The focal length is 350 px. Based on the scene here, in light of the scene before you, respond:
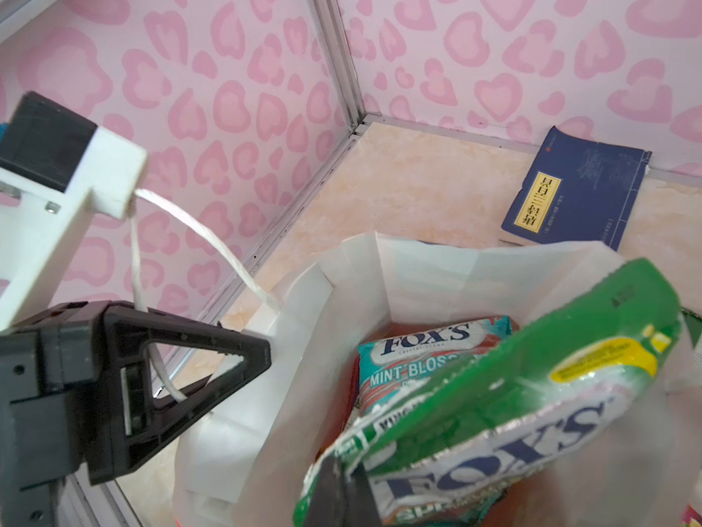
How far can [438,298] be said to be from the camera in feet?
0.758

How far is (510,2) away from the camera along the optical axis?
458 mm

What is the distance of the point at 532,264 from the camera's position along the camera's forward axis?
0.188m

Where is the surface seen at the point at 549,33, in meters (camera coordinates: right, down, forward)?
(0.248, -0.269, 0.458)

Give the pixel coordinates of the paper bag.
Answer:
[437,273]

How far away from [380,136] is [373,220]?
193 mm

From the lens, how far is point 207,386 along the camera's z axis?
172 millimetres

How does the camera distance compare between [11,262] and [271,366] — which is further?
[271,366]

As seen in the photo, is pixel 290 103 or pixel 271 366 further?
pixel 290 103

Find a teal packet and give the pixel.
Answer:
(426,353)

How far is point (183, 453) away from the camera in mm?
171

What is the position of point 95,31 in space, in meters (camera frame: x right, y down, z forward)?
(-0.293, -0.247, 0.398)

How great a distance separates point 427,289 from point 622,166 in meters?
0.422

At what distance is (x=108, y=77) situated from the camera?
42.1 centimetres

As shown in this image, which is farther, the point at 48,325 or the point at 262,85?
the point at 262,85

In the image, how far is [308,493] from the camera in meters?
0.086

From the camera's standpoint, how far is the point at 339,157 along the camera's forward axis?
0.708 metres

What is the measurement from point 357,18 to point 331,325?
1.858 ft

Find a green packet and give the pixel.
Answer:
(544, 375)

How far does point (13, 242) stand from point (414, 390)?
0.167m
